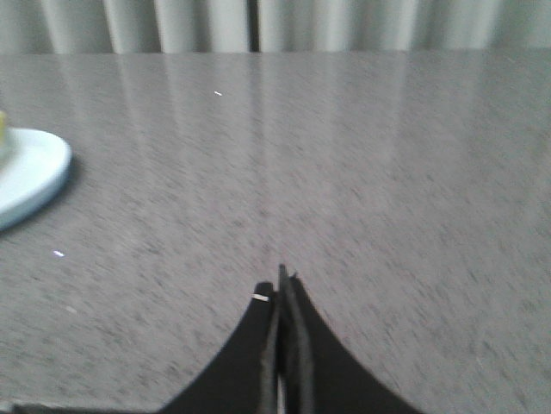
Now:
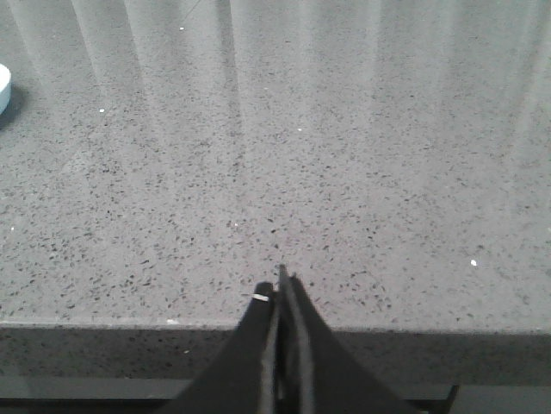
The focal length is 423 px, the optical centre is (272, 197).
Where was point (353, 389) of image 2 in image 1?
on the gripper
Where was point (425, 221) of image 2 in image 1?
[439, 320]
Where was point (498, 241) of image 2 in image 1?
[506, 346]
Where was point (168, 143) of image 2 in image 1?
[207, 223]
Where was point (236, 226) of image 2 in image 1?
hidden
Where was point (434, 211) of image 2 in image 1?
[448, 310]
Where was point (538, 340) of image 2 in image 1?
out of view
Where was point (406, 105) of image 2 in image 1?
[426, 189]
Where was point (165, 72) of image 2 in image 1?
[203, 143]
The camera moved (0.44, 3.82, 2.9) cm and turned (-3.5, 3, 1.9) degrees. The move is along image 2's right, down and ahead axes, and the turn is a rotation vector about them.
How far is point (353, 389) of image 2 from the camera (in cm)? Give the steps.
In image 1: it moves with the camera, so can't triangulate
Depth: about 6.6 cm
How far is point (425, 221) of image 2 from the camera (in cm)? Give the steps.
In image 1: (439, 320)
Lens distortion: small
With the camera's turn undone = (439, 320) rotated by (3.5, -3, -1.9) degrees = (415, 285)
Disparity in y = 285 - 221 = 64 px
Pixels from centre = 285 - 197 = 88 px
Depth = (focal length * move down - pixels from centre * move ahead) / disparity = (423 * 3.82 - 88 * 2.9) / 64 = (1615.86 - 255.2) / 64 = 1360.66 / 64 = 21.3 cm
